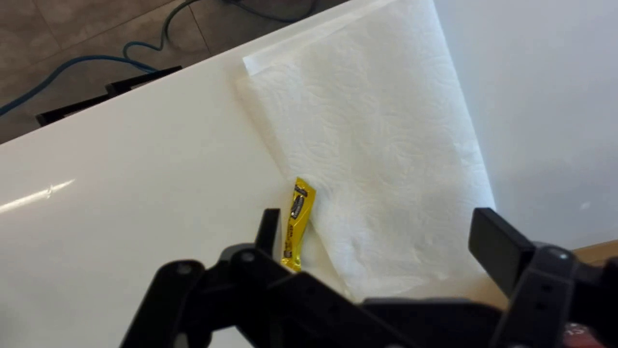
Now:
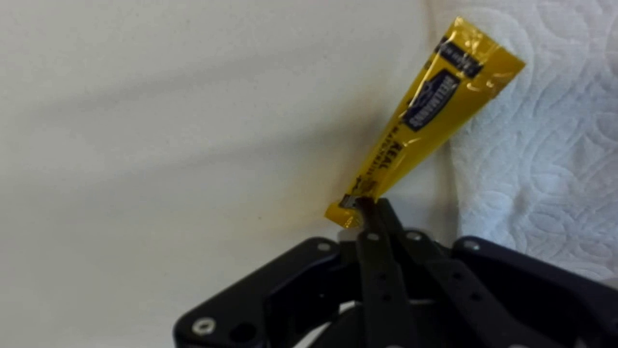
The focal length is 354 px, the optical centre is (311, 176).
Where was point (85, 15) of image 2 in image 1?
[163, 192]
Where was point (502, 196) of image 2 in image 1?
[345, 244]
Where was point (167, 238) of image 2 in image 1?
hidden
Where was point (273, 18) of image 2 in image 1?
[228, 185]
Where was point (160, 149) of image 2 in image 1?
[191, 238]
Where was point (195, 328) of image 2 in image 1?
on the gripper
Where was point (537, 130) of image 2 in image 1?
[345, 214]
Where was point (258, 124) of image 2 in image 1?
[230, 223]
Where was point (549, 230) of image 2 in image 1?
[377, 259]
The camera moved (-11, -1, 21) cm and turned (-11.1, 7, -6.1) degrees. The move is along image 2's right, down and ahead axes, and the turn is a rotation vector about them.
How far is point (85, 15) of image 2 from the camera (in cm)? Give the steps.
Match in image 1: (163, 192)
Lens distortion: small
Without the rotation = (163, 192) rotated by (11.1, -7, 6.1) degrees = (109, 102)
Parallax in y = 102 − 15 = 87 px
Pixels from centre = 102 − 176 = -74 px
Depth = (focal length × move down − pixels from centre × move ahead) / parallax = (354 × (-1) − (-74) × 21) / 87 = (-354 − (-1554)) / 87 = 1200 / 87 = 13.8 cm
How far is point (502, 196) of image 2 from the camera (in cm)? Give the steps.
Match in image 1: (345, 244)
Lens distortion: small
Without the rotation = (345, 244) rotated by (11.1, -7, 6.1) degrees = (298, 175)
Parallax in x = 298 − 502 = -204 px
Pixels from centre = 298 − 311 = -13 px
Depth = (focal length × move right − pixels from centre × move ahead) / parallax = (354 × (-11) − (-13) × 21) / (-204) = (-3894 − (-273)) / (-204) = -3621 / (-204) = 17.8 cm
